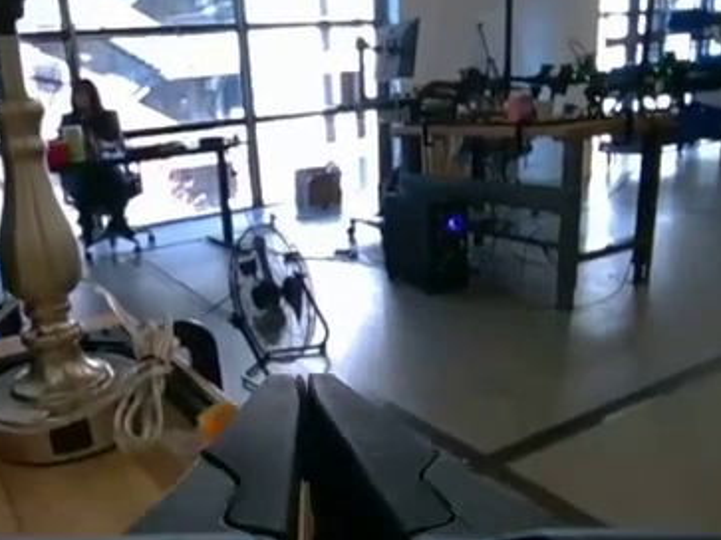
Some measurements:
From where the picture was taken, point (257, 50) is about 472.5 centimeters away.
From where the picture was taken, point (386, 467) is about 7.2 centimeters away.
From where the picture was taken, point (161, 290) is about 351.8 centimeters away.
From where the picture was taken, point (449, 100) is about 364.1 centimeters away.
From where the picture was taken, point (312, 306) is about 261.5 centimeters away.
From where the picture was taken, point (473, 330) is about 286.5 centimeters away.
